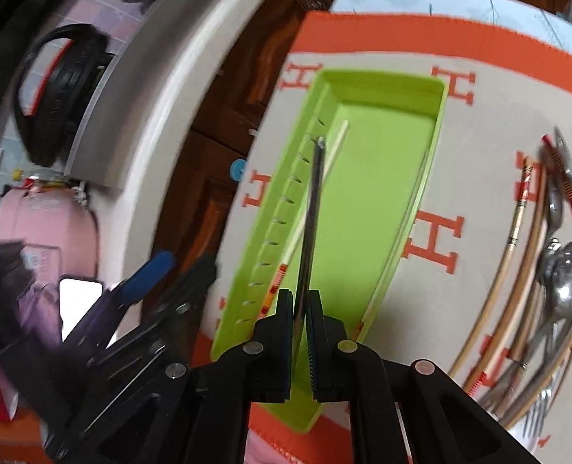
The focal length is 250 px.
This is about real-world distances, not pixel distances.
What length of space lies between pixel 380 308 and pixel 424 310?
0.04 meters

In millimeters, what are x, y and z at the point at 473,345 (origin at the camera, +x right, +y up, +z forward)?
(141, -85, 137)

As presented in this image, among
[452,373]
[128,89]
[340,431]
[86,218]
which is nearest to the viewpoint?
[452,373]

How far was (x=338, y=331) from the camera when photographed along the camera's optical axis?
89 mm

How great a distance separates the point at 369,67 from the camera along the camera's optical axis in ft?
0.71

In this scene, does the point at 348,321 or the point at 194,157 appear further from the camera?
the point at 194,157

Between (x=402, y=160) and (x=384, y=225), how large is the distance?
5.8 cm

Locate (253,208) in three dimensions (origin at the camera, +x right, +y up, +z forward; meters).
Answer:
(-0.036, 0.025, 0.271)

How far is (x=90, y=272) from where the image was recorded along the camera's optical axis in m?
0.32

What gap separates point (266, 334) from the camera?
89mm

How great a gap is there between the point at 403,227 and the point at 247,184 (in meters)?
0.18

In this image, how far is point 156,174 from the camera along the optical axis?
0.27m

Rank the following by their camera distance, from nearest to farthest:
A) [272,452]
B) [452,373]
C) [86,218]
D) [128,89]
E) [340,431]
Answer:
[452,373] < [340,431] < [272,452] < [128,89] < [86,218]

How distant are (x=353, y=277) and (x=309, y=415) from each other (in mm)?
127

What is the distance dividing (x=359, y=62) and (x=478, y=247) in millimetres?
224

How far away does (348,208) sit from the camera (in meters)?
0.21

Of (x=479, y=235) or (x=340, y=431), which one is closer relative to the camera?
(x=479, y=235)

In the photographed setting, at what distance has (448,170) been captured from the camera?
168 millimetres

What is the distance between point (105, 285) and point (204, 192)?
0.21 metres

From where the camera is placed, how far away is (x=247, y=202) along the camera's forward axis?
0.28 meters

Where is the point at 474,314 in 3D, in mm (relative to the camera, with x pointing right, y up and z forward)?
(140, -61, 141)

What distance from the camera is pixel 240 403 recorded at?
5.3 cm

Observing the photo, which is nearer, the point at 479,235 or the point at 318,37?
the point at 479,235
